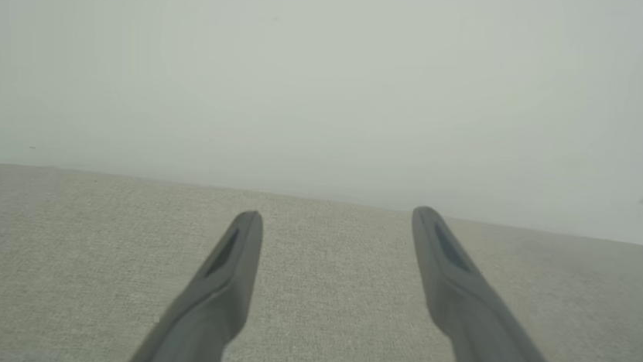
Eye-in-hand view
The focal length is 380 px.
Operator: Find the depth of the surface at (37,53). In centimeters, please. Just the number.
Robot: 55.3
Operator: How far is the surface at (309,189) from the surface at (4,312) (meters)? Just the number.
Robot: 0.450
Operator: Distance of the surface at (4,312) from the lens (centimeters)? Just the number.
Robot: 25.4
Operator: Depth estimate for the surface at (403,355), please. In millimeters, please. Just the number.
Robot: 268
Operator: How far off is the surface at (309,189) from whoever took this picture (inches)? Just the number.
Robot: 25.9
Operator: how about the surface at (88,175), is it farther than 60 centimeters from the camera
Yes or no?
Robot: no
